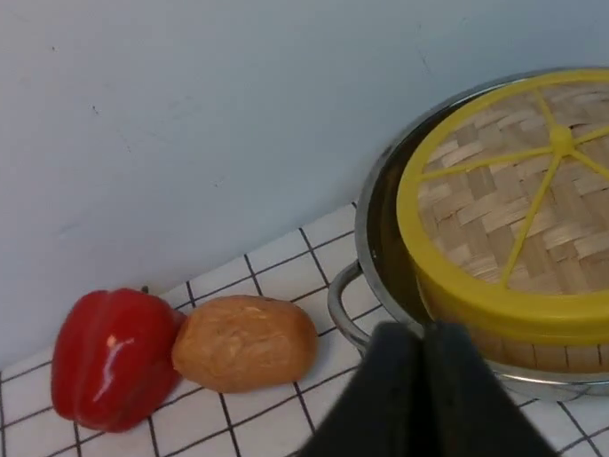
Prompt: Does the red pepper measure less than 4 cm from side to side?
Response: no

